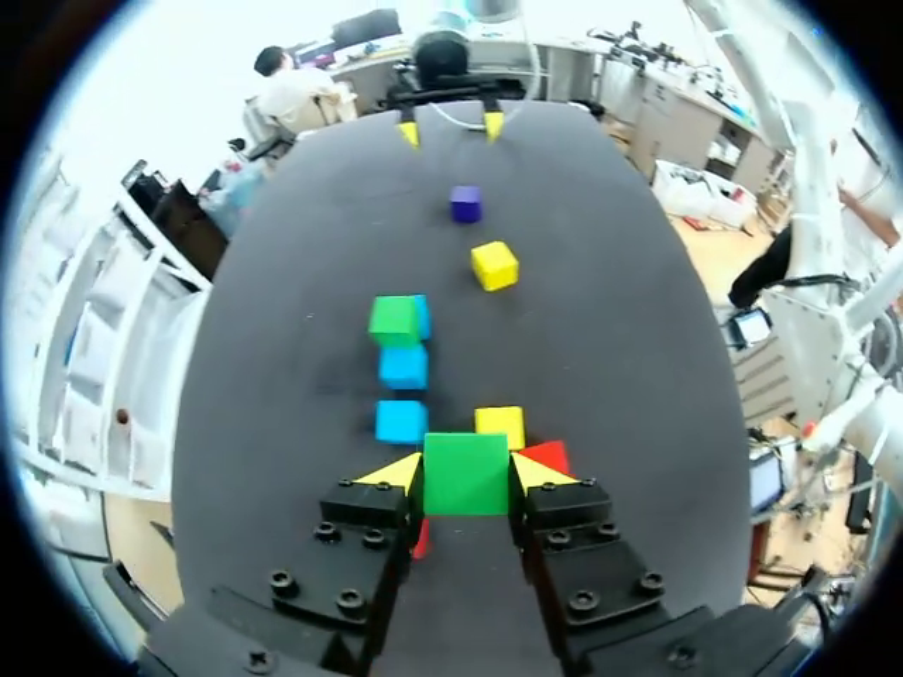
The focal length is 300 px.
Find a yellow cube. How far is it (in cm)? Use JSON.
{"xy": [498, 423], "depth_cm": 20.2}
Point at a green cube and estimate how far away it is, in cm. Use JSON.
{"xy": [467, 481], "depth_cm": 9.8}
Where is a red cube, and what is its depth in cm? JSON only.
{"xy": [548, 456], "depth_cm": 19.0}
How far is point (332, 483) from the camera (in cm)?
21.6
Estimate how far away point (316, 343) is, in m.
0.273
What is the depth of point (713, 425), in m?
0.208
